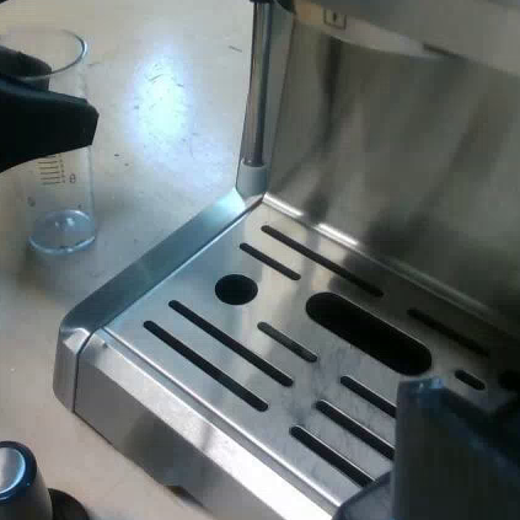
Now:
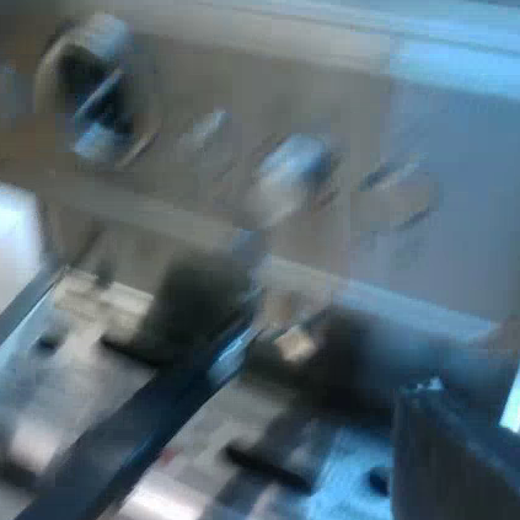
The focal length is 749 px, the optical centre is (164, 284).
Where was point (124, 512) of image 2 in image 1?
out of view
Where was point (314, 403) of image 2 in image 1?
out of view
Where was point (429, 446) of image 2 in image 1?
on the gripper
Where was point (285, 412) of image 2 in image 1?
out of view
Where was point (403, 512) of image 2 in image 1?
on the gripper
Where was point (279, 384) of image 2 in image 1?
out of view
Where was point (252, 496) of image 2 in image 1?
out of view
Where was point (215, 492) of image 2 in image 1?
out of view
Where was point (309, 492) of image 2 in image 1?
out of view
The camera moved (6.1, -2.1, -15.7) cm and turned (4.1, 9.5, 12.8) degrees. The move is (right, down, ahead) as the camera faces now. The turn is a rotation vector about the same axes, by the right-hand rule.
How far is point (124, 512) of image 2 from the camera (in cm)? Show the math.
Same point in image 1: out of view, so can't triangulate
Depth by eye ~ 43.2 cm
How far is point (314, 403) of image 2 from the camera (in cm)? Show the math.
Same point in image 1: out of view, so can't triangulate
Depth by eye ~ 45.6 cm
